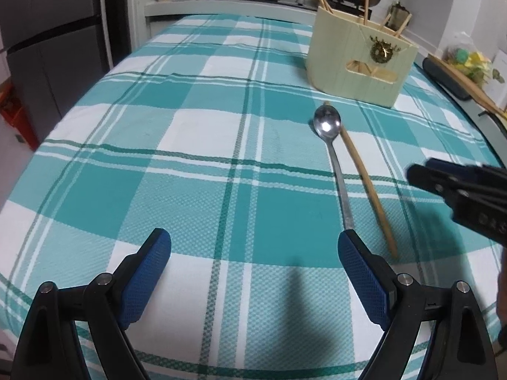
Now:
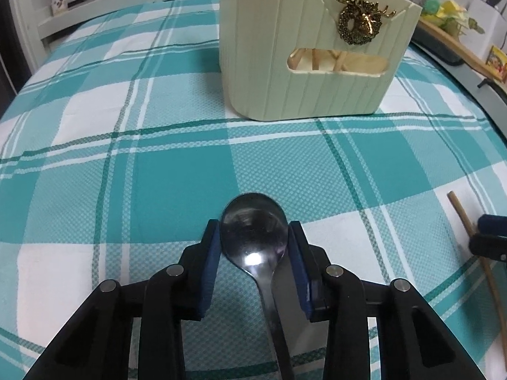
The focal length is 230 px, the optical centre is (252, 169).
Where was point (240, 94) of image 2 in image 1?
[320, 78]
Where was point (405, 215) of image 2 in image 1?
[398, 148]
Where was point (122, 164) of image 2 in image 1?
[257, 91]
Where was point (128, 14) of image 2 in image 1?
[228, 19]
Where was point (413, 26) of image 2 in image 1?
[412, 58]
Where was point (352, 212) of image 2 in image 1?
[370, 135]
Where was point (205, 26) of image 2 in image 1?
[292, 43]
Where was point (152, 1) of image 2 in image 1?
[247, 15]
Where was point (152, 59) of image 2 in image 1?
[261, 53]
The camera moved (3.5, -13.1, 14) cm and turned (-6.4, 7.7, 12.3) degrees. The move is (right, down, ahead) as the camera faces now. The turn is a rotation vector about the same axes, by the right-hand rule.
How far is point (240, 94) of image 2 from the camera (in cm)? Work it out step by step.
In image 1: (320, 78)
Lens distortion: too large to triangulate
Depth ≈ 17.1 cm
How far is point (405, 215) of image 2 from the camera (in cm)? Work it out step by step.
In image 1: (398, 148)
Lens distortion: too large to triangulate
Depth ≈ 14.0 cm
